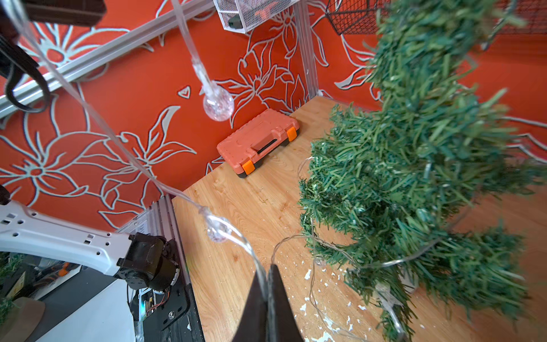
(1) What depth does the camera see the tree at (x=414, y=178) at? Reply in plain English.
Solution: It's about 145 millimetres away.
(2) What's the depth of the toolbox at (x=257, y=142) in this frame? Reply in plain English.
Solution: Around 653 millimetres.
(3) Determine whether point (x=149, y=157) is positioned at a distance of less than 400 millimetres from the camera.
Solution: No
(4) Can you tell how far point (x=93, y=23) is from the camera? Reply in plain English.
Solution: Its depth is about 146 millimetres.
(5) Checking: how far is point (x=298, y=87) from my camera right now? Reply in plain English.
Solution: It's 834 millimetres away.
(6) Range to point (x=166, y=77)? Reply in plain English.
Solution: It's 570 millimetres away.
